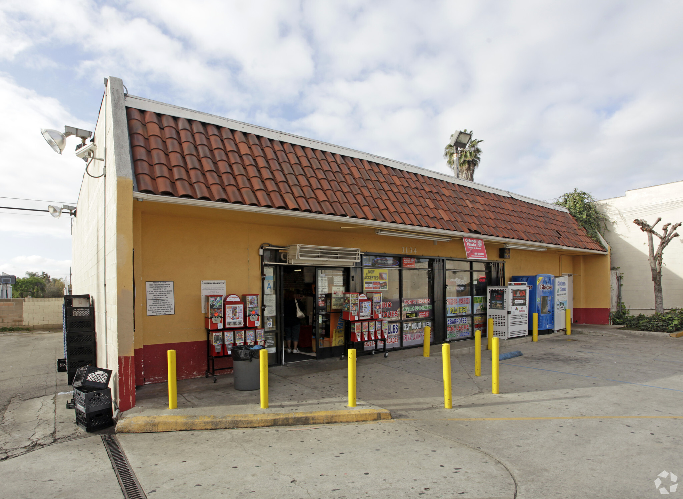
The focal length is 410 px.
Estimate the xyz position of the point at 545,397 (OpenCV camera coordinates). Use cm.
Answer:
(349, 253, 704)

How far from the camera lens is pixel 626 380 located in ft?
26.9

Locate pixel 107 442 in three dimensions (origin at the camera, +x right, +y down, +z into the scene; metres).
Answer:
(-2.95, 2.44, 5.20)

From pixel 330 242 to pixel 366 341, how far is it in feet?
8.51

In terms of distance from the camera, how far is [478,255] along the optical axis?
1163 centimetres

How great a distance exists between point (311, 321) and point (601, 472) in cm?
780

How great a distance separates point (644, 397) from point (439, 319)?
5635 millimetres

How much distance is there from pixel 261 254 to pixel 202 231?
131cm

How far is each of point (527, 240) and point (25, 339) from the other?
21497 millimetres

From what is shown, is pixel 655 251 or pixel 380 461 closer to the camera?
pixel 380 461

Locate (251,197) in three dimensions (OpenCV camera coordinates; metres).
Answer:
(-1.59, -0.92, 7.29)

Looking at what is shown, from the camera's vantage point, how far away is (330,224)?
9117 millimetres

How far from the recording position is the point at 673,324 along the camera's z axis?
14711 mm

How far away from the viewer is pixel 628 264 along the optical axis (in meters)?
18.3

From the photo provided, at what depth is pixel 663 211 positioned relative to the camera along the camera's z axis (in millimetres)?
17312

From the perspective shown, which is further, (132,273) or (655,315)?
(655,315)

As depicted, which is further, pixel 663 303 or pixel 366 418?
pixel 663 303

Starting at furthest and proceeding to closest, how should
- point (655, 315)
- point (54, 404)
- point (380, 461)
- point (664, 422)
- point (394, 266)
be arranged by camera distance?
point (655, 315) → point (394, 266) → point (54, 404) → point (664, 422) → point (380, 461)

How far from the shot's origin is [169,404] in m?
6.02

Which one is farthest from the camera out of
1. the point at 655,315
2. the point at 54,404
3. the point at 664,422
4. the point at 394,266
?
the point at 655,315

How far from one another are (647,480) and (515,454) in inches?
47.8

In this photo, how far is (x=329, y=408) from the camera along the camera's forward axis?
607 centimetres

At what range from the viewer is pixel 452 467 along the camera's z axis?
4328mm
